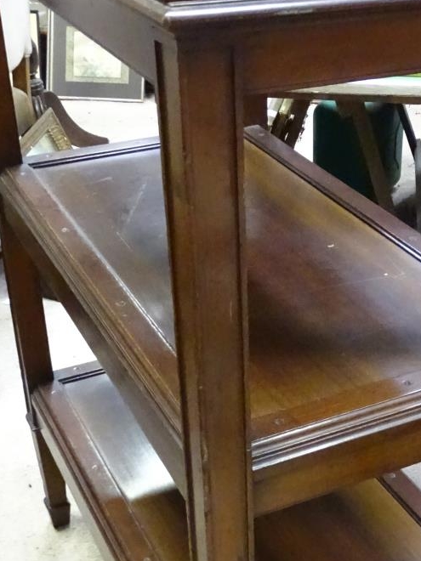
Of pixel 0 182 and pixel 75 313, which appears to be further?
pixel 0 182

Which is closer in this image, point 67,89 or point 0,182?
point 0,182

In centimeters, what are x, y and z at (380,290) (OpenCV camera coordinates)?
(18, 1, 89)

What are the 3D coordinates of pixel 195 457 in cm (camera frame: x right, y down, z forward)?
(-1, 13, 65)

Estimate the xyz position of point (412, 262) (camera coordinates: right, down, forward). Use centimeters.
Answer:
(22, -2, 94)

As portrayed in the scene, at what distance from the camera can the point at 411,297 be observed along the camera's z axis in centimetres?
87

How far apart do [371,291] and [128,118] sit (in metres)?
2.42

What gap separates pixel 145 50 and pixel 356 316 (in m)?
0.38

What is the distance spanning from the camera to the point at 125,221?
3.47ft

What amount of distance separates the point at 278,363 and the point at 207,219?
0.26 metres

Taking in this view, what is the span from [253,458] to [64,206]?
0.54 metres

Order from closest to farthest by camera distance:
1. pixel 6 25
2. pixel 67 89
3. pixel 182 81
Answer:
1. pixel 182 81
2. pixel 6 25
3. pixel 67 89

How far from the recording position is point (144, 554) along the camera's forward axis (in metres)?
1.03

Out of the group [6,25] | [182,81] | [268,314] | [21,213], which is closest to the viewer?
[182,81]

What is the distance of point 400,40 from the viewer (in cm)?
56

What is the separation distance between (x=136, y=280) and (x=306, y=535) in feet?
1.29

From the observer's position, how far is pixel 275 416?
71cm

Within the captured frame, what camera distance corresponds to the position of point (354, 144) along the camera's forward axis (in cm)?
225

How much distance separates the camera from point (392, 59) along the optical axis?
56cm

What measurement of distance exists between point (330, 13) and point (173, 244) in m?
0.18

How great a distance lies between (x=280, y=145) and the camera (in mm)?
1279

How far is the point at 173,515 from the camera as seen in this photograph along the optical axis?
1.09 metres

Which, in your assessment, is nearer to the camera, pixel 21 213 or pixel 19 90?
pixel 21 213
